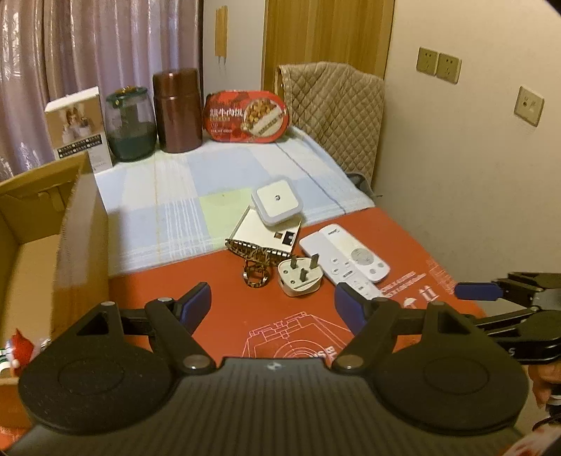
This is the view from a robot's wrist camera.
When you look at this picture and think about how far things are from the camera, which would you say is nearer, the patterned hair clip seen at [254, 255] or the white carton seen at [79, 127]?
patterned hair clip
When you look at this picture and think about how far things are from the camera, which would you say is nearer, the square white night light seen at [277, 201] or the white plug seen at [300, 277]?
white plug
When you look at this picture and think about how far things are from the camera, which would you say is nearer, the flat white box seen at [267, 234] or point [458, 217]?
flat white box seen at [267, 234]
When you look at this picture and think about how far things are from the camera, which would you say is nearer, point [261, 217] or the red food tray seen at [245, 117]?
point [261, 217]
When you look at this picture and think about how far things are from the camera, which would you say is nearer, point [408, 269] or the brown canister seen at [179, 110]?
point [408, 269]
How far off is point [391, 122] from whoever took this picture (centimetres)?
88
